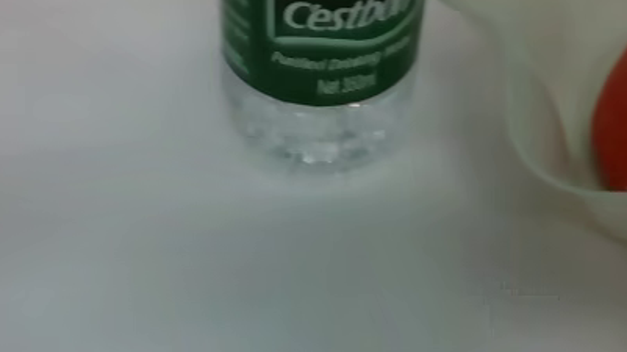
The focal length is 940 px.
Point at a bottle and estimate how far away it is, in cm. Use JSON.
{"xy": [319, 10], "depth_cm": 24.6}
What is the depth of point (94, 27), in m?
0.34
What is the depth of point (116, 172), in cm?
29.6
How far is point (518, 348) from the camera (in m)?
0.26
